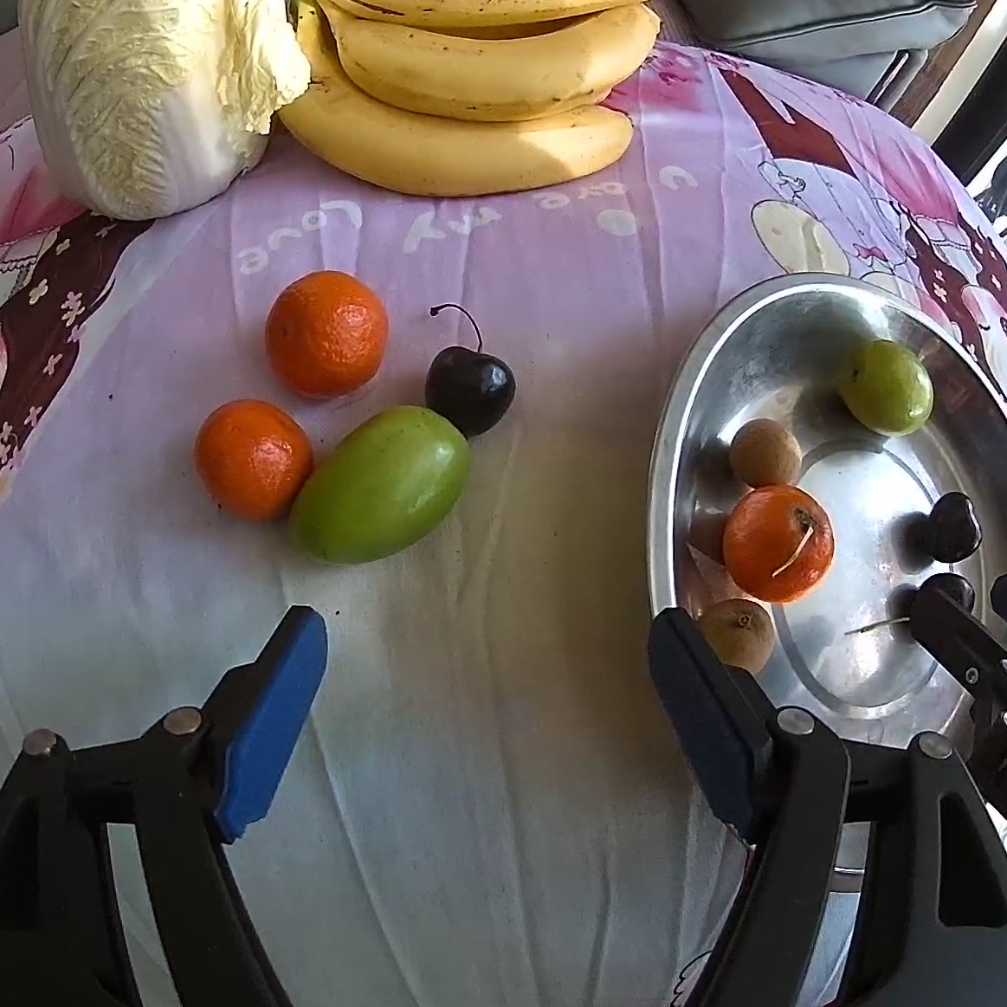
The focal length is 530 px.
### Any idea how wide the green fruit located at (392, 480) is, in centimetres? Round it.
3 centimetres.

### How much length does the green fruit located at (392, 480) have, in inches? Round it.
2 inches.

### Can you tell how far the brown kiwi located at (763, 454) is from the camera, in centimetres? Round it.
16 centimetres.

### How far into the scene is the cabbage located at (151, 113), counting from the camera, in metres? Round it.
0.13 metres.

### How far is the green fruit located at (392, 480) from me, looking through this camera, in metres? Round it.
0.14 metres.

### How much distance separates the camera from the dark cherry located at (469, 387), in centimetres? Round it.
16 centimetres.

